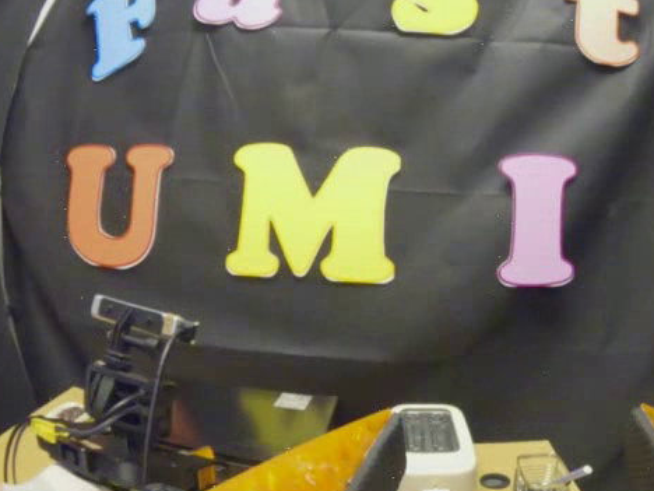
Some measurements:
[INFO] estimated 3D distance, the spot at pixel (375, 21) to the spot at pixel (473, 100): 11.8 inches.
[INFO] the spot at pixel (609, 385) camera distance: 30.1 inches.
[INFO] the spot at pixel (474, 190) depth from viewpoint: 32.4 inches.
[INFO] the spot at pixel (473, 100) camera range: 32.3 inches.
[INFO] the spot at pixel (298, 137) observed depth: 35.3 inches.
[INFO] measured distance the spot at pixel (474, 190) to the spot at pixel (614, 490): 34.4 inches.
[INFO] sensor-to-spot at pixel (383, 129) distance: 34.1 inches.
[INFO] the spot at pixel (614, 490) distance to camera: 30.1 inches.
